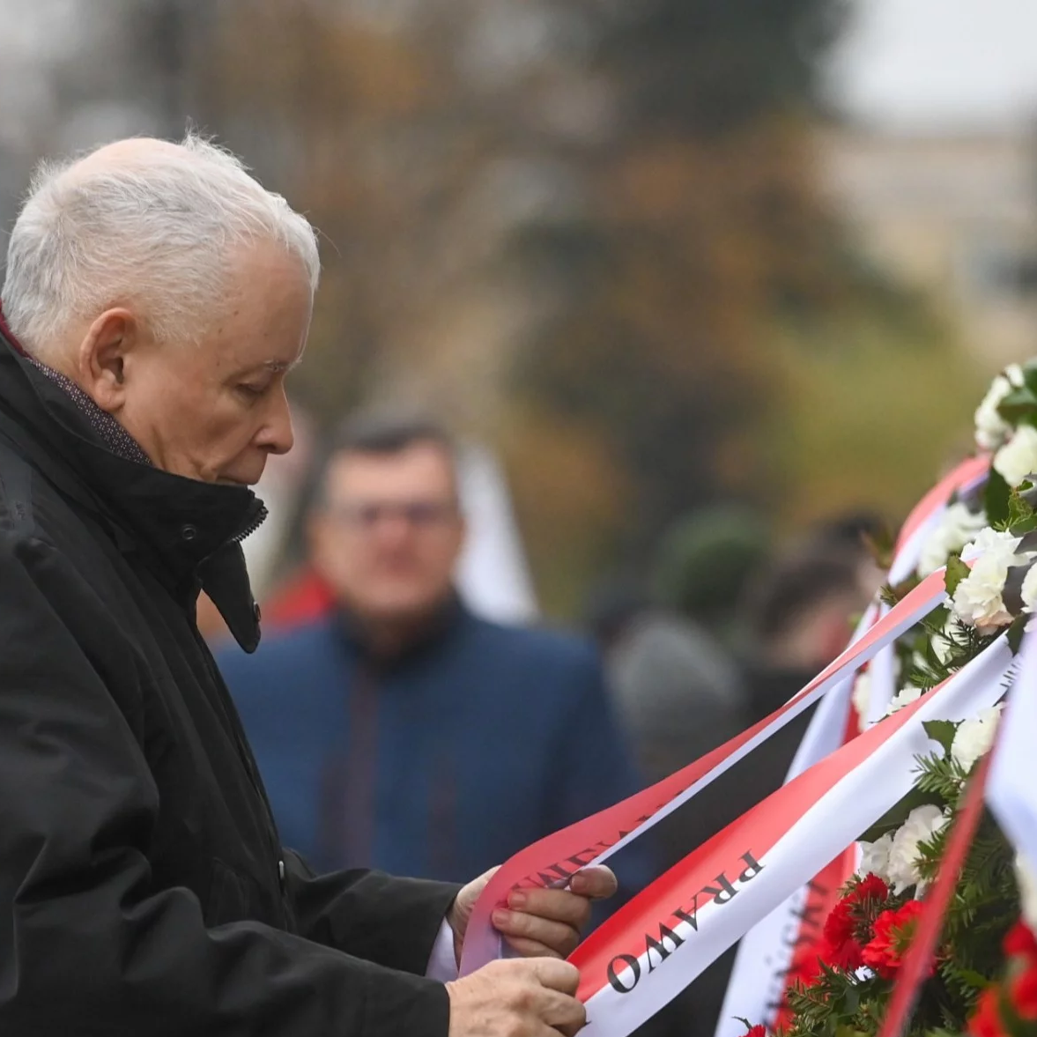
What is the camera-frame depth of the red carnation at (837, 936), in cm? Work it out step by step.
Opposite edges: (840, 899), (840, 971)
Real size parallel to the image plane ≈ 8.0 cm
Size in the image = 971 − 899 = 72 px
Focal length ≈ 5320 px
Distance = focal length × real size / size in the image = 5320 × 8.0 / 72 = 591.1 cm
